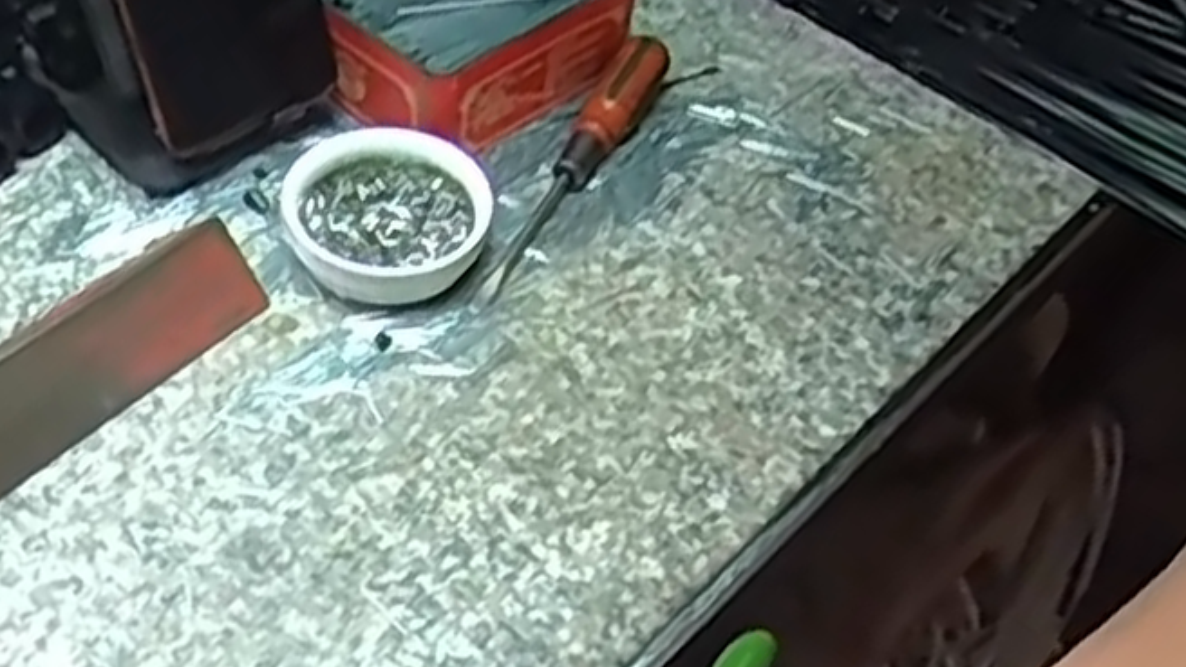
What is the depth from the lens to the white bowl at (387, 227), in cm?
46.0
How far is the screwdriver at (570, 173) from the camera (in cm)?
49.1
